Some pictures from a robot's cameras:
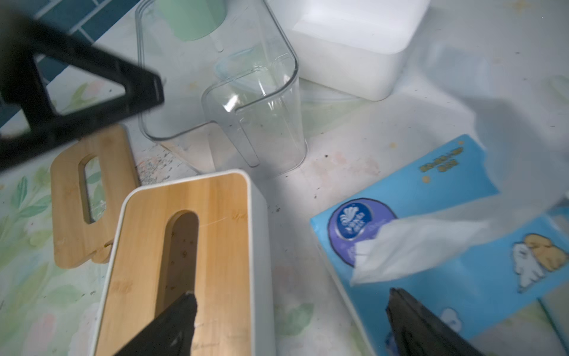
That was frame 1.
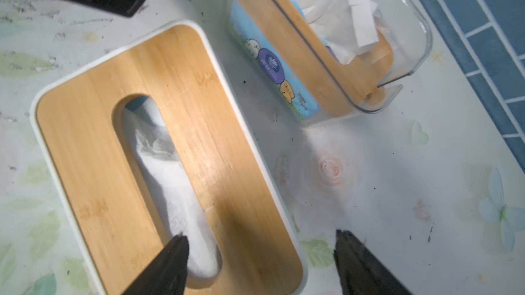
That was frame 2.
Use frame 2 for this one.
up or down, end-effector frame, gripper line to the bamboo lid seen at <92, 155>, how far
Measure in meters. 0.011m up relative to the gripper axis.
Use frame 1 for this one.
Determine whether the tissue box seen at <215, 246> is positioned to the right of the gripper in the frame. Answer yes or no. No.
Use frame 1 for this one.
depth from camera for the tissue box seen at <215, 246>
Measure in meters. I'd say 0.144m.
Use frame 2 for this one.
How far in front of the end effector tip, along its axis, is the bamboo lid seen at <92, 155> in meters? 0.046m along the approach axis.
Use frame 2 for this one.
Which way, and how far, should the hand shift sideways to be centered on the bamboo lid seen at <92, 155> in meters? Around 0.106m to the left.
